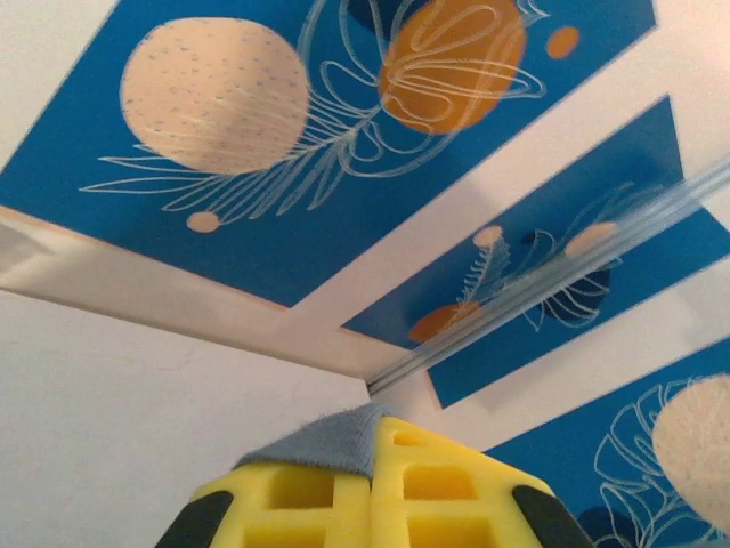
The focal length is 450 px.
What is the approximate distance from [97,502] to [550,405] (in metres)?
0.728

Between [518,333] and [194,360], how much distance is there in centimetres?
61.7

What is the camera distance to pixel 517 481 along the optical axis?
0.065 m

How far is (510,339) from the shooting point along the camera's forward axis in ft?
3.019

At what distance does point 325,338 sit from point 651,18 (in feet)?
2.186

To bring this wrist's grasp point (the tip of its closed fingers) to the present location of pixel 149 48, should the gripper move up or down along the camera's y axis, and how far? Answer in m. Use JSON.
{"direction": "up", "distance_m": 0.222}

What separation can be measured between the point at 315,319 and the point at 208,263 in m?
0.241

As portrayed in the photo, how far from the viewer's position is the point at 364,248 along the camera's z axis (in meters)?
0.668

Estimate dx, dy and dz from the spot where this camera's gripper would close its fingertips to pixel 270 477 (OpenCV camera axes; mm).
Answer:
(-16, -4, -26)

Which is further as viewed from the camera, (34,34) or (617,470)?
(617,470)

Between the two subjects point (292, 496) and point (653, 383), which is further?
point (653, 383)

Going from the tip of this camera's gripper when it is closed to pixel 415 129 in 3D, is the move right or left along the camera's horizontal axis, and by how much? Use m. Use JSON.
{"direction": "right", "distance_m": 0.056}

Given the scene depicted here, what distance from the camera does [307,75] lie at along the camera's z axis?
16.91 inches

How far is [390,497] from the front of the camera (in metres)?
0.062

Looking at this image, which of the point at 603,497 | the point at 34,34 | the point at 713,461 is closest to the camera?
the point at 34,34

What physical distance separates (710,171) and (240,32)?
2.620 feet

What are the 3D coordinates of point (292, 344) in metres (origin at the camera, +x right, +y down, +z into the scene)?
(-0.135, 0.130, 0.827)

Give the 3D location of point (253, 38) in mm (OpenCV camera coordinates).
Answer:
(-98, -205, 388)

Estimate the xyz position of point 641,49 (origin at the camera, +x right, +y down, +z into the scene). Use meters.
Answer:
(0.324, -0.263, 0.522)

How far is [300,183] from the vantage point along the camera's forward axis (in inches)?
20.96

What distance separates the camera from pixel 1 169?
41.4 cm

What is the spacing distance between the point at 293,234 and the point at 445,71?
0.274m

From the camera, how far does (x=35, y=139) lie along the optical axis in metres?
0.402

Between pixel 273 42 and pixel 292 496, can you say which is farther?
pixel 273 42

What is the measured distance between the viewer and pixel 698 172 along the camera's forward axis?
0.768 m

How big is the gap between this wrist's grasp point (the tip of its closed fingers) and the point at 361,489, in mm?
30

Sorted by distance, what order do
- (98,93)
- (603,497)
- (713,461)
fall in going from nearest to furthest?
(98,93)
(713,461)
(603,497)
